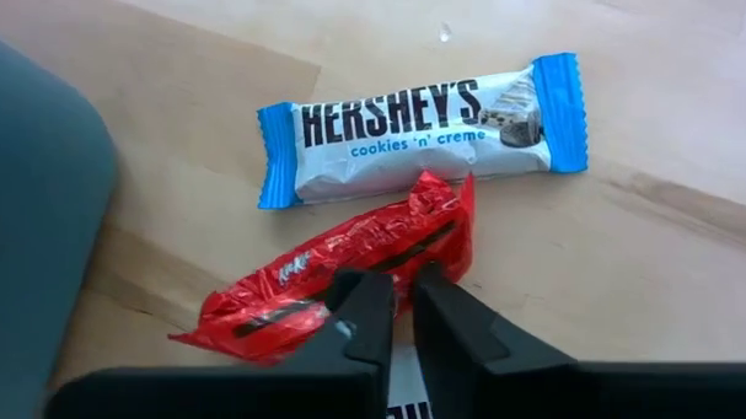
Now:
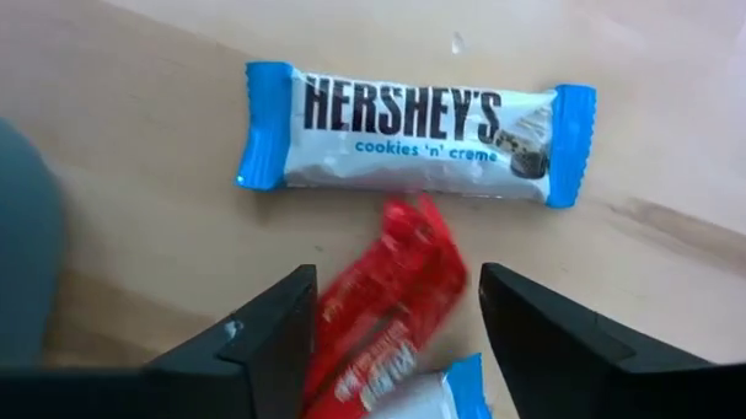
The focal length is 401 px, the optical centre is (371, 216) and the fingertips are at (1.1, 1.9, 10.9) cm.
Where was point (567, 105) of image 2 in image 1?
[547, 74]
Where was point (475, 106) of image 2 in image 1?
[452, 94]
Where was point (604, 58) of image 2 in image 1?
[591, 35]
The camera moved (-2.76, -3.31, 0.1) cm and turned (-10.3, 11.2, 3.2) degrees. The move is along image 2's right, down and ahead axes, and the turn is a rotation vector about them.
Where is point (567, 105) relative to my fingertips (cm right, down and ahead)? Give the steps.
In image 1: (547, 74)
Lens distortion: small
Corrected for the turn = (547, 74) rotated by (10.3, -11.2, -3.2) degrees = (460, -9)
Disparity in y = -9 - 105 = -114 px
Pixels from centre = -9 - 216 = -225 px
Depth = (focal length * move down - pixels from centre * move ahead) / disparity = (401 * (-3.31) - (-225) * 0.1) / (-114) = (-1327.31 - (-22.5)) / (-114) = -1304.81 / (-114) = 11.4 cm
Right of the camera = (x - centre x) * depth / focal length = (567 - 371) * 11.4 / 401 = 5.6 cm
Down from the camera = (y - centre y) * depth / focal length = (105 - 216) * 11.4 / 401 = -3.2 cm
Offset = (right, down, depth) - fingertips = (5.6, -3.2, 11.4) - (1.1, 1.9, 10.9) = (4.5, -5.1, 0.5) cm
Between the fingers? no
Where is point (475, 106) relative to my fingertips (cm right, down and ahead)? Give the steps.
In image 1: (452, 94)
Lens distortion: small
Corrected for the turn = (452, 94) rotated by (10.3, -11.2, -3.2) degrees = (366, 10)
Disparity in x = 366 - 475 = -109 px
Pixels from centre = 366 - 371 = -5 px
Depth = (focal length * move right - pixels from centre * move ahead) / disparity = (401 * (-2.76) - (-5) * 0.1) / (-109) = (-1106.76 - (-0.5)) / (-109) = -1106.26 / (-109) = 10.1 cm
Right of the camera = (x - centre x) * depth / focal length = (475 - 371) * 10.1 / 401 = 2.6 cm
Down from the camera = (y - centre y) * depth / focal length = (106 - 216) * 10.1 / 401 = -2.8 cm
Offset = (right, down, depth) - fingertips = (2.6, -2.8, 10.1) - (1.1, 1.9, 10.9) = (1.5, -4.7, -0.8) cm
Between the fingers? no
